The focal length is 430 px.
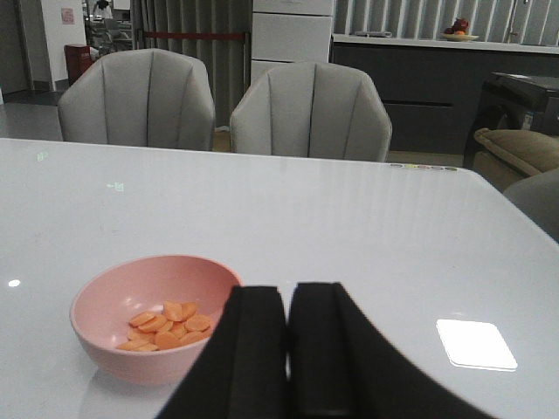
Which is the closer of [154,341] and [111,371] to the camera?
[111,371]

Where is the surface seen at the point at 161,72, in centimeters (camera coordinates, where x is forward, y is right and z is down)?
(129.3, -36.7, -38.6)

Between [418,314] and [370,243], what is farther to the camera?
[370,243]

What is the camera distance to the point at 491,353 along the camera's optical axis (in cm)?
38.4

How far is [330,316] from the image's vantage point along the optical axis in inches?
3.92

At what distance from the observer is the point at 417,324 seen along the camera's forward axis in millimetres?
415

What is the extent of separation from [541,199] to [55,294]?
687mm

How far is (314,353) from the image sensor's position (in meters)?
0.088

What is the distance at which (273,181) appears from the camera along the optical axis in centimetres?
75.9

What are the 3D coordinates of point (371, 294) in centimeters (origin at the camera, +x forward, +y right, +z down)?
(45.6, 9.4, 10.0)

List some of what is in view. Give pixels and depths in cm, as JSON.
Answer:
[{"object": "bowl", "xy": [114, 350], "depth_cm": 28.6}]

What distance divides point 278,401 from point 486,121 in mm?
1877

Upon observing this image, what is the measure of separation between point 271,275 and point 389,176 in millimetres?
406

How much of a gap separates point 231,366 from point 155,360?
9.16 inches

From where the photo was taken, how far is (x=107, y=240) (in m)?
0.538

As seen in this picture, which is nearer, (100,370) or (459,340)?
(100,370)

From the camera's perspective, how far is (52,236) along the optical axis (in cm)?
53.8

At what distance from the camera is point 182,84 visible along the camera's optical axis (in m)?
1.268
